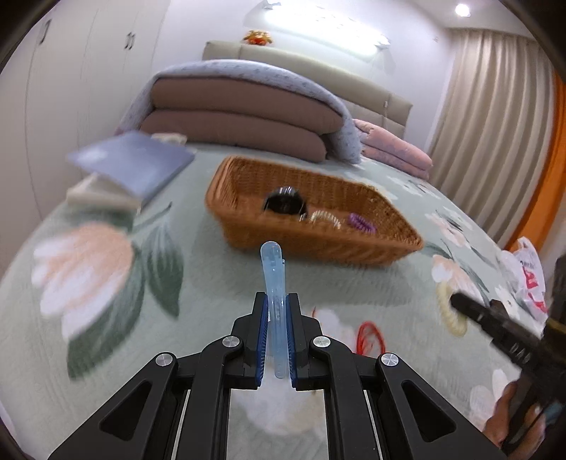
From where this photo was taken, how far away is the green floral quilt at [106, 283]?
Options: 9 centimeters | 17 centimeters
17 centimeters
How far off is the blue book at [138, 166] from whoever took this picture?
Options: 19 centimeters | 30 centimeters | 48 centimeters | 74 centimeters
30 centimeters
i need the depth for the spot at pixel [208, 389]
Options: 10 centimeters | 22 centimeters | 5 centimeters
5 centimeters
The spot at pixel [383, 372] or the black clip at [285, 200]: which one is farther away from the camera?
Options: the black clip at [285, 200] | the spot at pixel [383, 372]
the black clip at [285, 200]
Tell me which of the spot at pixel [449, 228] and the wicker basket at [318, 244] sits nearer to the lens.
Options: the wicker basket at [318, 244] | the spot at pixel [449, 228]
the wicker basket at [318, 244]
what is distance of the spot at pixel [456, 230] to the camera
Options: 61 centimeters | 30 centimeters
61 centimeters
